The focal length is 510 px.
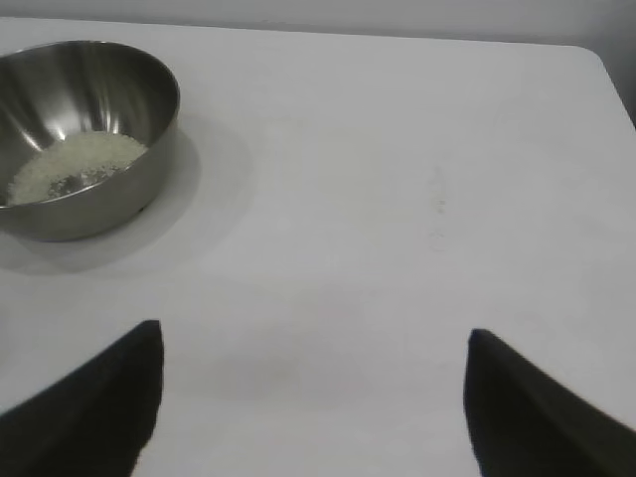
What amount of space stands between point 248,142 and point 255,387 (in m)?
0.259

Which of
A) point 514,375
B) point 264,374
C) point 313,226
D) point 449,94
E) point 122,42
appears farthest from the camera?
point 122,42

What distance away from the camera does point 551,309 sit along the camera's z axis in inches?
15.16

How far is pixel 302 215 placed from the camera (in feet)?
1.469

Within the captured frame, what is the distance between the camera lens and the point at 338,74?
1.967ft

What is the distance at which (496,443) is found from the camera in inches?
4.16

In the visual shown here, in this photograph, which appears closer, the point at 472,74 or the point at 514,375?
the point at 514,375

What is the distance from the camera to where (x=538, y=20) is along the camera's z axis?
25.80 inches

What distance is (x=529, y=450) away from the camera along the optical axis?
93 mm

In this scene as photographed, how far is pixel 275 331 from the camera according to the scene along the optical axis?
14.65 inches

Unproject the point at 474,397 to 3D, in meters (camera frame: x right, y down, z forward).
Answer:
(0.034, 0.038, 0.116)

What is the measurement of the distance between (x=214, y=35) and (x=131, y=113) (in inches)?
8.56

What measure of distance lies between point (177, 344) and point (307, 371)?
0.096 metres

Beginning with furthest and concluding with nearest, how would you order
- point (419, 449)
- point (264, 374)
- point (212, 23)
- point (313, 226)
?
point (212, 23) > point (313, 226) > point (264, 374) > point (419, 449)

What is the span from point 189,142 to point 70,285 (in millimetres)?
185

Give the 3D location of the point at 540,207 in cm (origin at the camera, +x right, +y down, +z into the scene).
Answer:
(19.4, -1.8, 45.4)

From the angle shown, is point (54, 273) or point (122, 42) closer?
point (54, 273)

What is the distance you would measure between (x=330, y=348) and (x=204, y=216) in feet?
0.553

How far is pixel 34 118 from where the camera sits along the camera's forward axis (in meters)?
0.484

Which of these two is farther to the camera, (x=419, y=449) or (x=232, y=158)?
(x=232, y=158)

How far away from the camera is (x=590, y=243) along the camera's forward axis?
0.427 metres

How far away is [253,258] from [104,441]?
328mm

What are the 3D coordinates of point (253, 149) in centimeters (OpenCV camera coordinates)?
(-6.7, -7.8, 50.7)
